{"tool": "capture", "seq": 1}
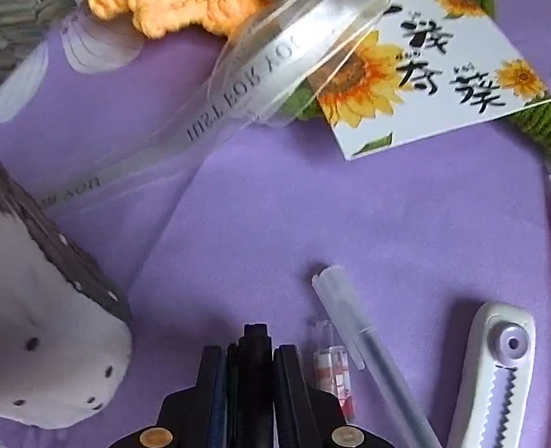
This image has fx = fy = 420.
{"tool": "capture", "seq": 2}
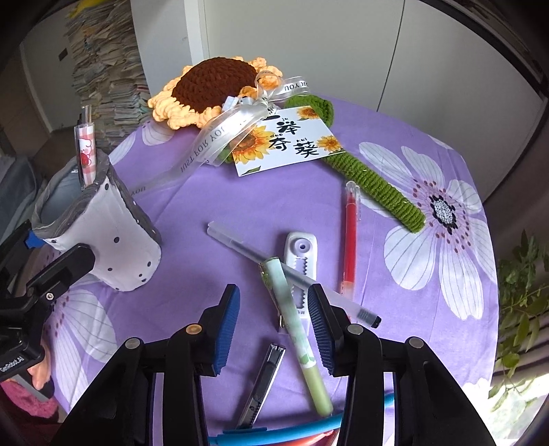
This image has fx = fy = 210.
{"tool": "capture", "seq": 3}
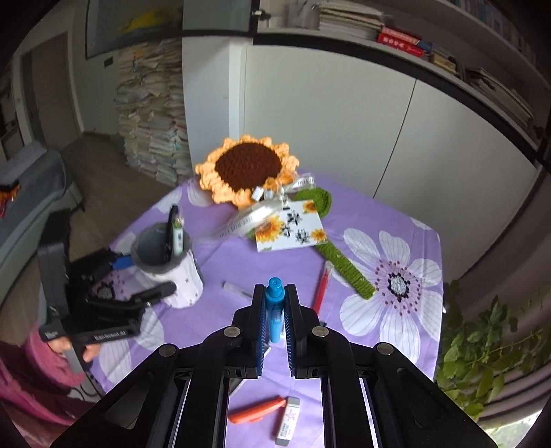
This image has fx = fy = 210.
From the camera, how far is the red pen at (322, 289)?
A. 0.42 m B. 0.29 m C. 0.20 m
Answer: B
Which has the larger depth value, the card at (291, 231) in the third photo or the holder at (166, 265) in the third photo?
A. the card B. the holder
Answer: A
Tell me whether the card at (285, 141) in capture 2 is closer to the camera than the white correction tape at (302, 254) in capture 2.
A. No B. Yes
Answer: A
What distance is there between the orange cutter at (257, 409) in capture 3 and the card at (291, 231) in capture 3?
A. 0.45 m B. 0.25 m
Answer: B
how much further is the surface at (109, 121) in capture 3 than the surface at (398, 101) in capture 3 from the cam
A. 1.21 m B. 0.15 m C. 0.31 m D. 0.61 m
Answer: A
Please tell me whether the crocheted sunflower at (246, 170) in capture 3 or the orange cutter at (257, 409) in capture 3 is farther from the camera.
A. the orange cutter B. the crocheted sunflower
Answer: B
